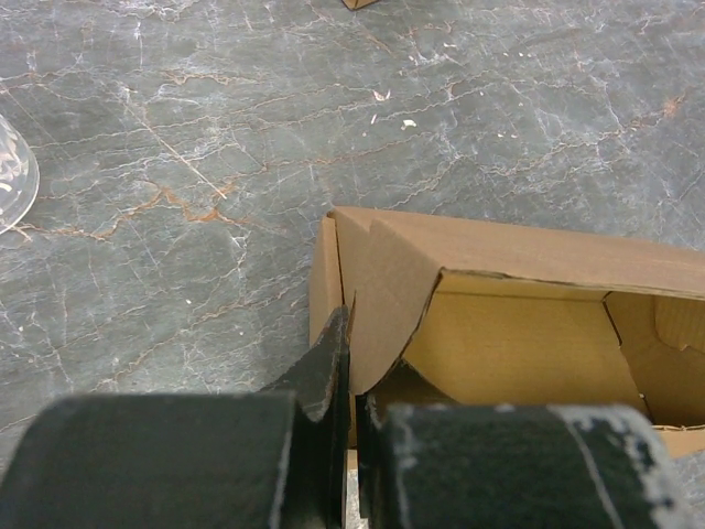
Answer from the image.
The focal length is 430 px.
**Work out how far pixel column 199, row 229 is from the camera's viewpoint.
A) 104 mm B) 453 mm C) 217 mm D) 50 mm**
C) 217 mm

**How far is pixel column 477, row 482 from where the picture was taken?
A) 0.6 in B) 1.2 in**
B) 1.2 in

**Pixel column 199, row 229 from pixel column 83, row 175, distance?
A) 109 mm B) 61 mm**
B) 61 mm

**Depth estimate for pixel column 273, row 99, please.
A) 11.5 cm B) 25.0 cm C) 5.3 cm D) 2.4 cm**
B) 25.0 cm

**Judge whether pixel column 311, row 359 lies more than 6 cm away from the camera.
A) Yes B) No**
A) Yes

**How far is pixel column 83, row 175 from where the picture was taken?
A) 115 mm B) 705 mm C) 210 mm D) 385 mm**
C) 210 mm

